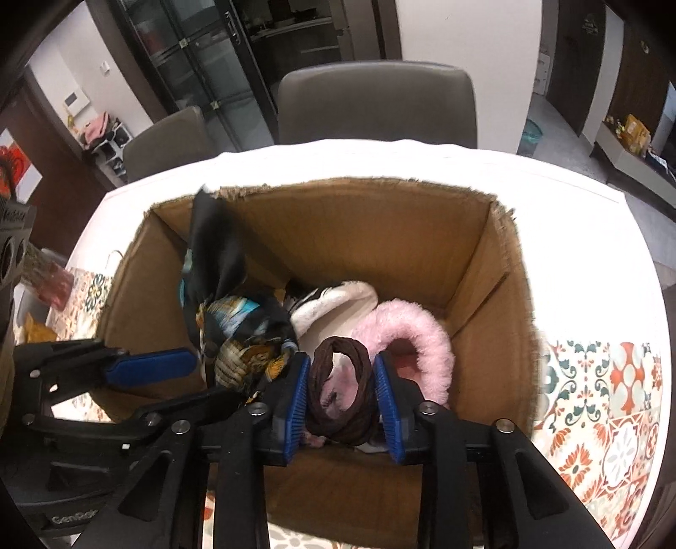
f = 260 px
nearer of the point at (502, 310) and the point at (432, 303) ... The point at (502, 310)
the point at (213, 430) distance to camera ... 69 mm
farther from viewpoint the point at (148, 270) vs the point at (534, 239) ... The point at (534, 239)
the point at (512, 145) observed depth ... 946 mm
